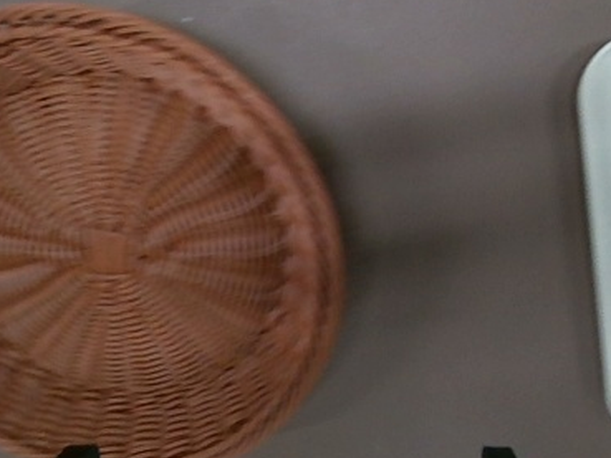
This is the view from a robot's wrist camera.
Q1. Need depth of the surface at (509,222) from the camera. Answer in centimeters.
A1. Looks like 39.7 cm.

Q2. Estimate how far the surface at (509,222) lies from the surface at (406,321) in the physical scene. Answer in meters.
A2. It comes to 0.093 m.

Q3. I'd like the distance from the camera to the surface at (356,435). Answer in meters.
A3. Somewhere near 0.455 m.

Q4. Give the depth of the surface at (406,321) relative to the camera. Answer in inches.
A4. Roughly 16.7 in from the viewpoint.

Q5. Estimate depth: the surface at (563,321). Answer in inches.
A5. Its depth is about 16.3 in.

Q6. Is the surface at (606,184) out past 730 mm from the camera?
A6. nope

